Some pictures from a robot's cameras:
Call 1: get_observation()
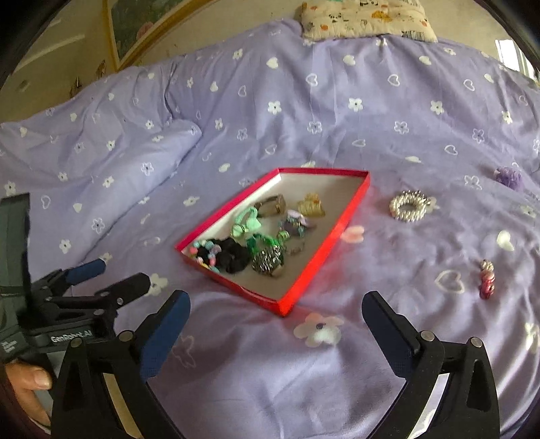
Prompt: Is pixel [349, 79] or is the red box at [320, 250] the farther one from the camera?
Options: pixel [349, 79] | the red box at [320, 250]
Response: pixel [349, 79]

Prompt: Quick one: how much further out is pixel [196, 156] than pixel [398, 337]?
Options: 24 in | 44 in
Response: 24 in

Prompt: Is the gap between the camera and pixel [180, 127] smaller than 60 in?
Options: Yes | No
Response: Yes

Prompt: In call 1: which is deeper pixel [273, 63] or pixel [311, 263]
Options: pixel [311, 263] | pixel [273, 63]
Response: pixel [273, 63]

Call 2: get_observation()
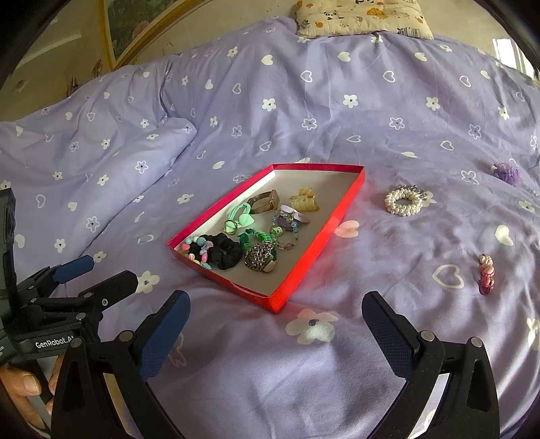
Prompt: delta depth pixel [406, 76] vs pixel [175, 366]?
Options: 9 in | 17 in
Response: 9 in

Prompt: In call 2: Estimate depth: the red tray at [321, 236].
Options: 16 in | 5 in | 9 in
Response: 9 in

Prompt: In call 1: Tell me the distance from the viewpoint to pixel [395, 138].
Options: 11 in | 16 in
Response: 16 in

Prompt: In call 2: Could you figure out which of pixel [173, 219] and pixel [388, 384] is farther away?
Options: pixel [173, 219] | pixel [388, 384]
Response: pixel [173, 219]

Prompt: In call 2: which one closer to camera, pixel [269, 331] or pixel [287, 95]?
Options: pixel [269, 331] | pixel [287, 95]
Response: pixel [269, 331]

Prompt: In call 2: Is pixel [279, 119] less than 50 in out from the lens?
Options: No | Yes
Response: Yes

